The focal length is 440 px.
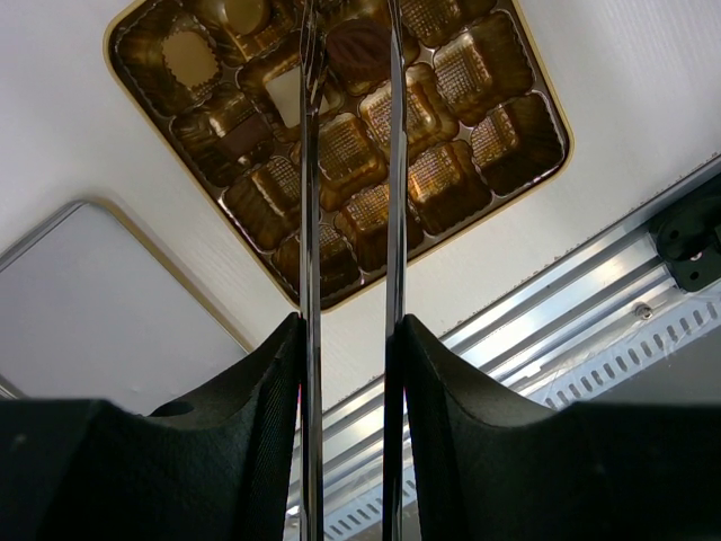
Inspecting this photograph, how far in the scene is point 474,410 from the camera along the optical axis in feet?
0.242

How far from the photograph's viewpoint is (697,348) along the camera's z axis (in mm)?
356

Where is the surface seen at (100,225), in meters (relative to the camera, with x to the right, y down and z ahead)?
(-0.173, -0.031, 0.292)

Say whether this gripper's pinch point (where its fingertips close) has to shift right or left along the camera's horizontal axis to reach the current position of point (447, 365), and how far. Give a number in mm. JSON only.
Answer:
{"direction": "right", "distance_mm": 23}

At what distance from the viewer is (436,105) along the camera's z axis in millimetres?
246

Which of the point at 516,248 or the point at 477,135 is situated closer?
the point at 477,135

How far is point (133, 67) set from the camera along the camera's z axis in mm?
216

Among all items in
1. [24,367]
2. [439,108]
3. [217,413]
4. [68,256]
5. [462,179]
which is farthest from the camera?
[24,367]

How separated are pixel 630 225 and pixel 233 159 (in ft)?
0.900

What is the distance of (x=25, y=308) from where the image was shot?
31.2 cm

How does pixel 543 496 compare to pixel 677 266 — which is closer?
pixel 543 496

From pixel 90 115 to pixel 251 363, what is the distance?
0.245 m

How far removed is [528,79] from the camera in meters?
0.222

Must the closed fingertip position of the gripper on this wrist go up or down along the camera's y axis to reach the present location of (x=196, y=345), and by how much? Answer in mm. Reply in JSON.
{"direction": "down", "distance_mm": 36}

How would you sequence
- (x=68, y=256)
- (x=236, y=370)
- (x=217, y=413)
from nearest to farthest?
(x=217, y=413) → (x=236, y=370) → (x=68, y=256)

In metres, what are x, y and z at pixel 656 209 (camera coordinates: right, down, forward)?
(0.208, -0.045, 0.310)

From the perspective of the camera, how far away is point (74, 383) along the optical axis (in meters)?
0.339

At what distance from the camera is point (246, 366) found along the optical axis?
0.323 feet

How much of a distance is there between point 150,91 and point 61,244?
14.0cm

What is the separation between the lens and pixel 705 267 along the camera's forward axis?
0.318 m

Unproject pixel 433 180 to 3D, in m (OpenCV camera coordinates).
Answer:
(0.045, -0.058, 0.278)

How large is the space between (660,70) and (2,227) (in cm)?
43.5

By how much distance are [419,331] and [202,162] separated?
166 mm

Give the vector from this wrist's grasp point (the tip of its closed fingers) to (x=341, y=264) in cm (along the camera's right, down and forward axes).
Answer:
(-0.9, -2.4, 12.8)

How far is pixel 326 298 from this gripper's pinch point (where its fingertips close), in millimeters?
121

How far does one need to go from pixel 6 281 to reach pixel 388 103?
0.938ft

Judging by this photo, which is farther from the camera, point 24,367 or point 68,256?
point 24,367
